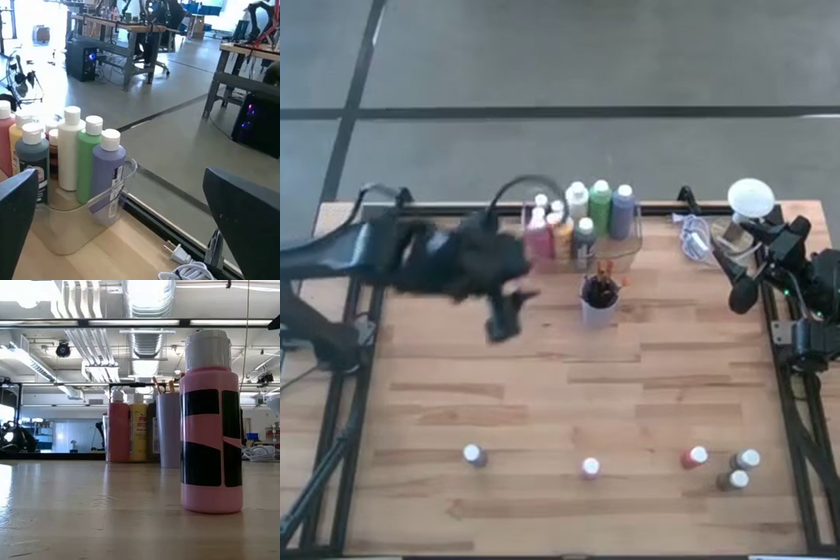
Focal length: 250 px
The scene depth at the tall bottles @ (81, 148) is 40.2 cm.
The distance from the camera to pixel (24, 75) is 244.6 cm.
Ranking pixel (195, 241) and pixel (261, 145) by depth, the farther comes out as pixel (261, 145).
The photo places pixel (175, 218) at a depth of 164.5 cm.
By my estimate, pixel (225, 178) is 9.9 cm from the camera.
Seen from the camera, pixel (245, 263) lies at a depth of 8.9 cm.
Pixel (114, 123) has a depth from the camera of 263.5 cm.
